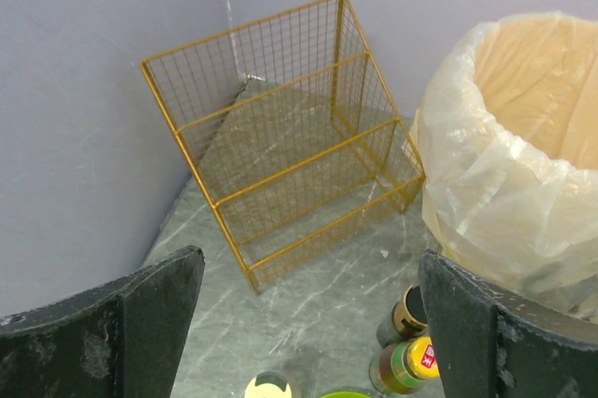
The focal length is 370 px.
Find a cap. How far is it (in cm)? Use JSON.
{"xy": [420, 354], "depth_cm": 30.8}
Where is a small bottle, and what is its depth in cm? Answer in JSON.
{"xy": [402, 370], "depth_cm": 34.1}
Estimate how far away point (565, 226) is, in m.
0.347
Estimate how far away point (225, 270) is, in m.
0.532
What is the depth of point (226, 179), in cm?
60.2
